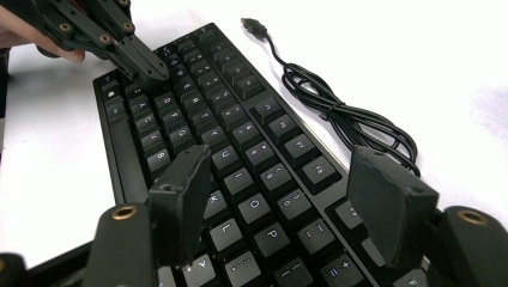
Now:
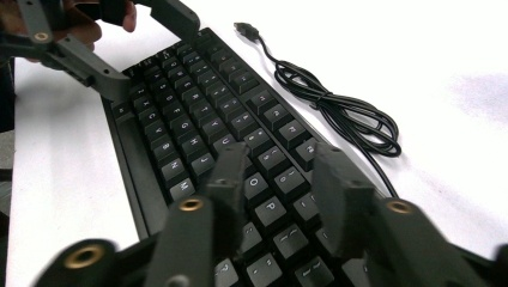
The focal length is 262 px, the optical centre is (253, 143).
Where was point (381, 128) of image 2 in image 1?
[398, 147]
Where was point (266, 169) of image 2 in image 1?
[269, 189]
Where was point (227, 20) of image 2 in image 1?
[233, 17]
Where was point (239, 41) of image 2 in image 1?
[245, 38]
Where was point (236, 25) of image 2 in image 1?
[243, 21]
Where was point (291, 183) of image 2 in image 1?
[296, 208]
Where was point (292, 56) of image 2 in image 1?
[300, 59]
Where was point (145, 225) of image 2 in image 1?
hidden
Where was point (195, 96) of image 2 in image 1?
[195, 99]
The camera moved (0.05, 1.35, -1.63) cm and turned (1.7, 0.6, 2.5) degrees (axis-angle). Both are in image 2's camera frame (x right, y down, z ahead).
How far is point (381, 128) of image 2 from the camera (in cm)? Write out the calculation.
Match in image 1: (398, 147)
Lens distortion: small
Without the rotation = (398, 147) rotated by (-1.7, -0.6, -2.5) degrees = (395, 148)
Parallax in y = 148 - 128 = 20 px
Pixels from centre = 148 - 143 = 5 px
Depth = (focal length * move down - pixels from centre * move ahead) / parallax = (262 * 1.35 - 5 * (-1.63)) / 20 = (353.7 - (-8.15)) / 20 = 361.85 / 20 = 18.1 cm
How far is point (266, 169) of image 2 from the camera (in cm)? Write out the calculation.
Match in image 1: (269, 189)
Lens distortion: small
Without the rotation = (269, 189) rotated by (-1.7, -0.6, -2.5) degrees = (269, 196)
Parallax in y = 196 - 169 = 27 px
Pixels from centre = 196 - 143 = 53 px
Depth = (focal length * move down - pixels from centre * move ahead) / parallax = (262 * 1.35 - 53 * (-1.63)) / 27 = (353.7 - (-86.39)) / 27 = 440.09 / 27 = 16.3 cm
